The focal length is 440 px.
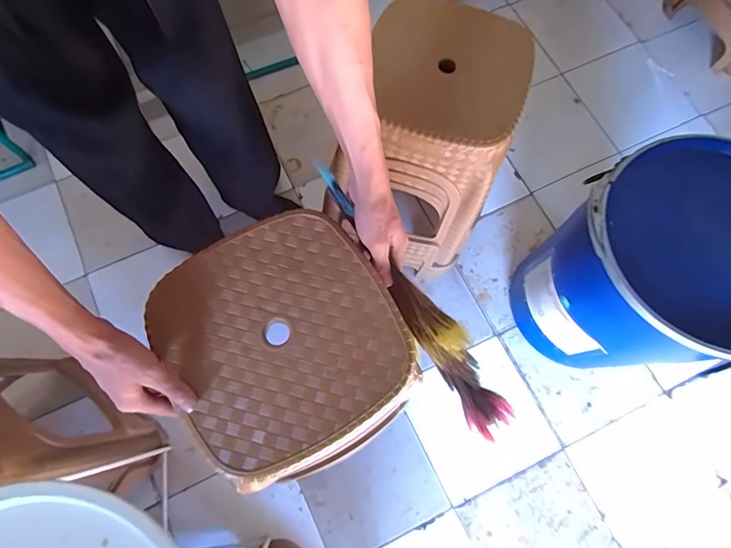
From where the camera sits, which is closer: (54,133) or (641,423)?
(54,133)

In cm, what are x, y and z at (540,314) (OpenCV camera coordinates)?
(37.9, 8.8, 98.4)

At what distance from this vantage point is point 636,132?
133.8 centimetres

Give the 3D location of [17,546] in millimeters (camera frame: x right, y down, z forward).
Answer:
(-428, 334, 504)

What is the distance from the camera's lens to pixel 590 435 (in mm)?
1080

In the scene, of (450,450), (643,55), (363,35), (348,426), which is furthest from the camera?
(643,55)

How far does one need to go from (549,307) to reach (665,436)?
0.494m

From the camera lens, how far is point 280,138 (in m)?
1.229

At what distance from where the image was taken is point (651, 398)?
111.8 centimetres

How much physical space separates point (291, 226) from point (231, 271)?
9.1 centimetres

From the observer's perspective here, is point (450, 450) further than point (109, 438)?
Yes

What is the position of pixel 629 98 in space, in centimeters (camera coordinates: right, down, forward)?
(79.4, -53.3, 138.5)

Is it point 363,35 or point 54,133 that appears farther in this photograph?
point 54,133

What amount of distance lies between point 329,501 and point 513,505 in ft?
1.363

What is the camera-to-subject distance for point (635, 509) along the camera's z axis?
1.040 meters

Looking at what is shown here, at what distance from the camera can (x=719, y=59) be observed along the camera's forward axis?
138.3 centimetres

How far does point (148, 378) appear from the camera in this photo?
0.432m

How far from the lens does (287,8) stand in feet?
1.247

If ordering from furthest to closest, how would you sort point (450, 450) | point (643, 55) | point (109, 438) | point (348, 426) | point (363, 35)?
1. point (643, 55)
2. point (450, 450)
3. point (109, 438)
4. point (348, 426)
5. point (363, 35)

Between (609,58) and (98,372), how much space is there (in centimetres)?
163.3

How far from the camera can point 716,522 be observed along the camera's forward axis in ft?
3.464

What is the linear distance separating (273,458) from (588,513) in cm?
89.9

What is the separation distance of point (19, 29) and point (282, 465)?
50.3 centimetres
